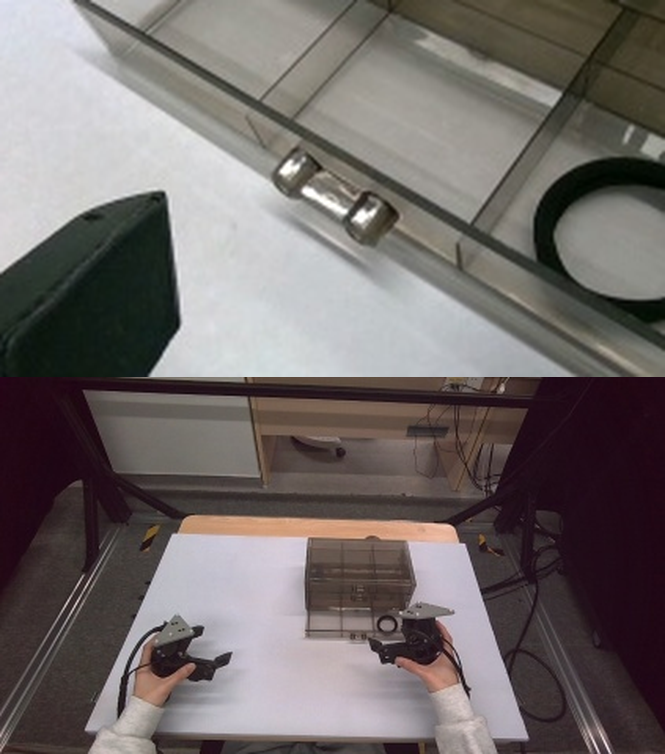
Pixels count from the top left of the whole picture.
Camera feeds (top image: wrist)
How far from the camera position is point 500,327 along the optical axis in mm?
151

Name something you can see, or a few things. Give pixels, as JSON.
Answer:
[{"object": "ring", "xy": [631, 241]}]

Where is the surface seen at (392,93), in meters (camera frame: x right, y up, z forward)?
(0.019, 0.030, 0.196)

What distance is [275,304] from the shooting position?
0.167 meters

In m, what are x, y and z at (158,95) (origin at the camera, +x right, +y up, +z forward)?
(-0.057, 0.031, 0.215)

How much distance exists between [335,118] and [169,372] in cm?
8.6

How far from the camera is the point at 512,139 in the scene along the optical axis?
0.178 metres

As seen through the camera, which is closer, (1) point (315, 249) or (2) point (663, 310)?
(2) point (663, 310)

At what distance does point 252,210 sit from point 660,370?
0.373 ft

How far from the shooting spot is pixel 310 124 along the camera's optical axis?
19.6cm

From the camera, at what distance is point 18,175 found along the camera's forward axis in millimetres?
207

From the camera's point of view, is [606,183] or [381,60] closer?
[606,183]

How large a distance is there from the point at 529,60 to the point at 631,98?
33mm

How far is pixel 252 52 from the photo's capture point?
0.217 meters

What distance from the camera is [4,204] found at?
0.663 feet

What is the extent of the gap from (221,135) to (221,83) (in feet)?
0.102

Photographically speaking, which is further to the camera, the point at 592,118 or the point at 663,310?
the point at 592,118

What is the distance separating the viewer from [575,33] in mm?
165
